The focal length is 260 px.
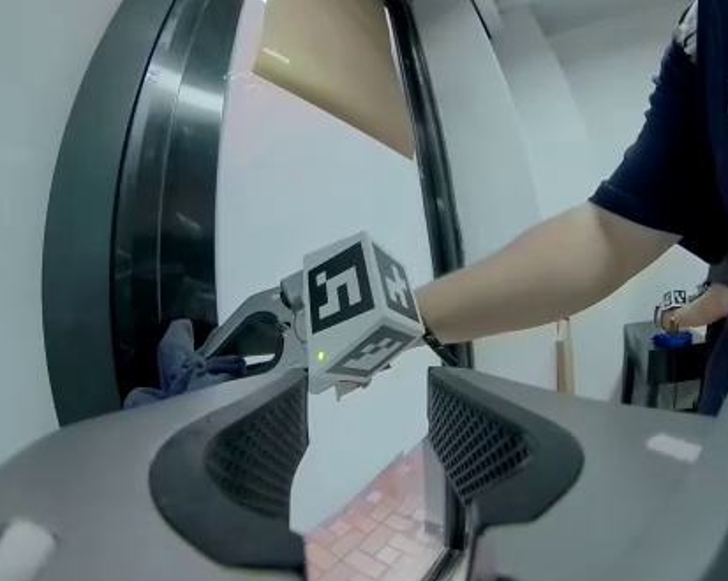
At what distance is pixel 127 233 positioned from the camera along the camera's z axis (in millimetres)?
207

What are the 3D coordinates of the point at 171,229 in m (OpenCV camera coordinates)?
(-0.221, -0.064, 0.261)

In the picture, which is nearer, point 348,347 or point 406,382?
point 348,347

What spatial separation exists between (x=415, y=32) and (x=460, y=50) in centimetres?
26.4

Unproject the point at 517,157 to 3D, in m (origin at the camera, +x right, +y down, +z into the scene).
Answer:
(0.540, -0.449, 0.776)

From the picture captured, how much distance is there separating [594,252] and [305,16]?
764 millimetres

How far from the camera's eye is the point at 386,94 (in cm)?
70.2

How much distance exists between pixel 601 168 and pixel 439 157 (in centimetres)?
95.8

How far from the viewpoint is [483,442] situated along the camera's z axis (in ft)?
0.267

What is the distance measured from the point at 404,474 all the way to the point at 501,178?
94.6cm

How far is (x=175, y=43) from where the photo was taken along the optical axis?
0.213 m

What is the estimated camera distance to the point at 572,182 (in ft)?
3.445

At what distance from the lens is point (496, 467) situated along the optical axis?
74mm

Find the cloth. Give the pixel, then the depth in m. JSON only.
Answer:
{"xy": [178, 358], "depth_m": 0.201}

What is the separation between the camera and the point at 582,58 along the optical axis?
94.3 centimetres

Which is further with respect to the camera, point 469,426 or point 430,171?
point 430,171

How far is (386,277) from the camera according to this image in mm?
163

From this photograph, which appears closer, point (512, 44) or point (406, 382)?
point (406, 382)
